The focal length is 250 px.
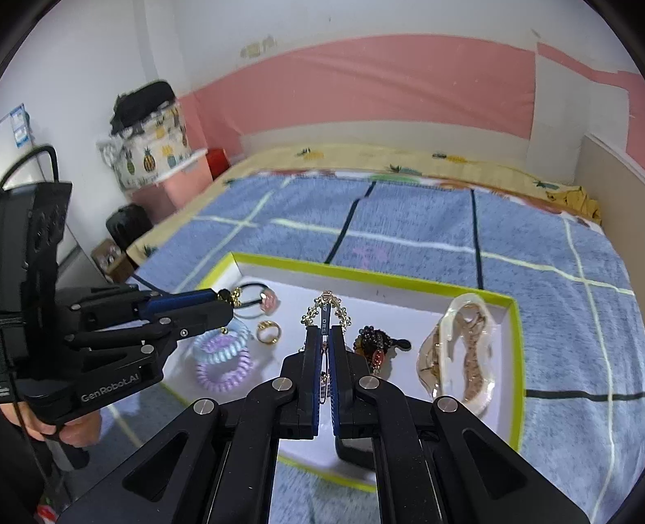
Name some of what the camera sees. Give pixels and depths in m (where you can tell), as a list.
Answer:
- gold ring (267, 332)
- yellow-green tray (376, 280): 0.205 m
- gold chain hair clip (325, 307)
- pink box (184, 184): 1.183 m

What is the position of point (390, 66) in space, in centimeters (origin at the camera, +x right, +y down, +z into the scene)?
(31.6, -91.9, 88.5)

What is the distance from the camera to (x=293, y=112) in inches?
49.62

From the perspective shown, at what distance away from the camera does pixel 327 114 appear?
1.196m

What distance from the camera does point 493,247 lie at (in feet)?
0.807

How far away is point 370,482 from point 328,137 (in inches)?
57.00

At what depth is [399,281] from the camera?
197 mm

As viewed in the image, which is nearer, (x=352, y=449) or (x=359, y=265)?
(x=352, y=449)

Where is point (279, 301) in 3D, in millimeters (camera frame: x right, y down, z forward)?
(-41, 38, 235)

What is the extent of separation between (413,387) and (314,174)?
1.299 feet

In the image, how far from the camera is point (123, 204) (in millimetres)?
1256

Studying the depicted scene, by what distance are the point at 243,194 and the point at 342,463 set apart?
0.435m

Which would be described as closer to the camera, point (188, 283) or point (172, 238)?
point (188, 283)

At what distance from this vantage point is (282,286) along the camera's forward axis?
0.249 metres

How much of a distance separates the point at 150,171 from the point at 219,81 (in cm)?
79.4

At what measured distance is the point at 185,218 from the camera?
3.332ft

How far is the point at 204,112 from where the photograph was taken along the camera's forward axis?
57.82 inches

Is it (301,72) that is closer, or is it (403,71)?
(403,71)
